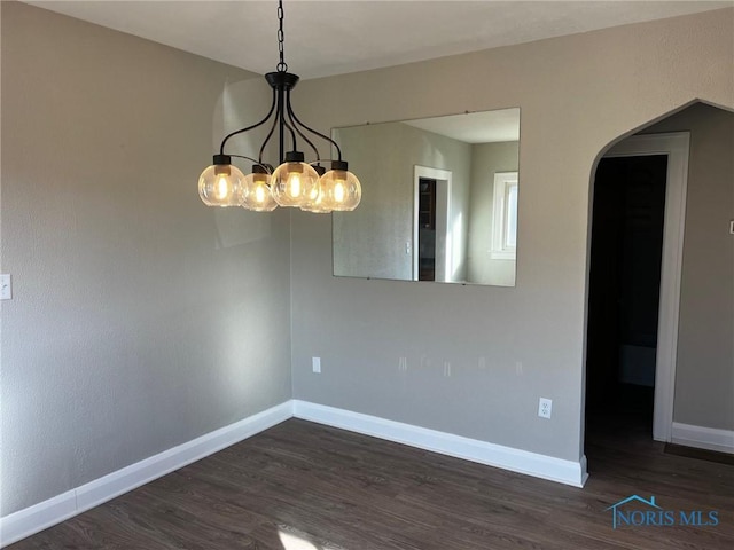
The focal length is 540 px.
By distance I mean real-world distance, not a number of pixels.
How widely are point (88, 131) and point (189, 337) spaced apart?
1265mm

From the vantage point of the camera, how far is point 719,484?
118 inches

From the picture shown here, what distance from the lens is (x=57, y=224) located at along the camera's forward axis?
8.42 feet

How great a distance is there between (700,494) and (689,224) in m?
1.61

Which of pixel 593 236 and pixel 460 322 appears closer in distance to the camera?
pixel 460 322

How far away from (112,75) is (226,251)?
118 cm

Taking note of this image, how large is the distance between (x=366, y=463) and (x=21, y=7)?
2.92 metres

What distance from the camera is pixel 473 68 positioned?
3.12 metres

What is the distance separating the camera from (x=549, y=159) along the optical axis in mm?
2947

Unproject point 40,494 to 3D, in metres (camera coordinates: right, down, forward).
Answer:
(-1.56, 1.05, 2.56)

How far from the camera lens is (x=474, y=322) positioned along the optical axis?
325cm

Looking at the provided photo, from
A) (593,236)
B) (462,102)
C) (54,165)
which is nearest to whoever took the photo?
(54,165)

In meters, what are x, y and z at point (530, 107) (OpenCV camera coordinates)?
(0.91, -0.93, 2.98)

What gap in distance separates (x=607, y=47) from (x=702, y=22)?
16.3 inches

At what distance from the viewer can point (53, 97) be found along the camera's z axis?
2.51 m

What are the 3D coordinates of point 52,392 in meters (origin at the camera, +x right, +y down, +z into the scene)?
(-1.51, 0.56, 2.58)

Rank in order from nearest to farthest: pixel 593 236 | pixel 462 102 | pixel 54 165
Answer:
pixel 54 165 < pixel 462 102 < pixel 593 236

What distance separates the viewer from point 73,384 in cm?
266

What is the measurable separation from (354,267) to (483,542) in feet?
6.17

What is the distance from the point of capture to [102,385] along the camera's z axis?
2.78 m

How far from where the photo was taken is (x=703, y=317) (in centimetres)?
342
